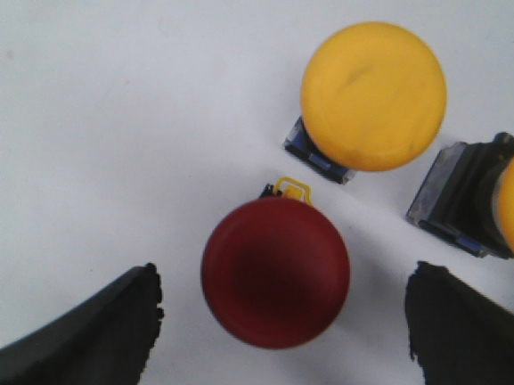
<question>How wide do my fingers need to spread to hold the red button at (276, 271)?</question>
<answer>The true width of the red button at (276, 271) is 1.5 inches.</answer>
